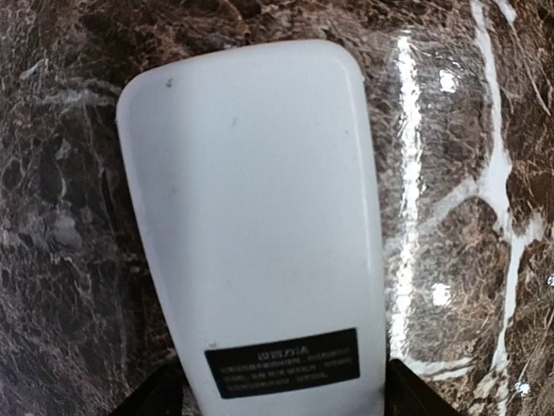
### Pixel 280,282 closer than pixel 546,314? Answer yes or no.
yes

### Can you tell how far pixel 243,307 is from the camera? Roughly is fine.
0.07 m

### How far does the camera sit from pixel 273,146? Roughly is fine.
0.06 m

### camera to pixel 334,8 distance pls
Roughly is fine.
0.07 m

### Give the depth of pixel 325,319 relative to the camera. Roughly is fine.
0.07 m

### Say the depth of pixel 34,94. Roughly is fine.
0.08 m

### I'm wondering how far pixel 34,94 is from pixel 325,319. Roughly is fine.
0.11 m

